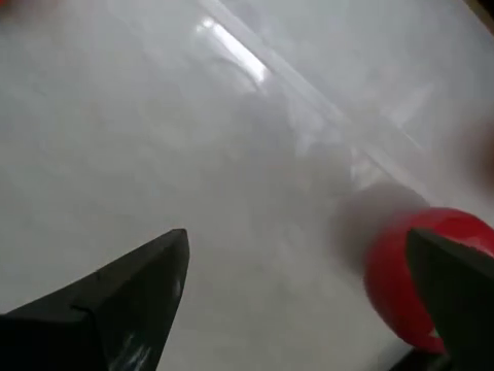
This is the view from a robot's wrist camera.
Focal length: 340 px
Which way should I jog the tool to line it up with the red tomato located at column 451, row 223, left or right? right
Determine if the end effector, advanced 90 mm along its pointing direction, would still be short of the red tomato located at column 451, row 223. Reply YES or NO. NO
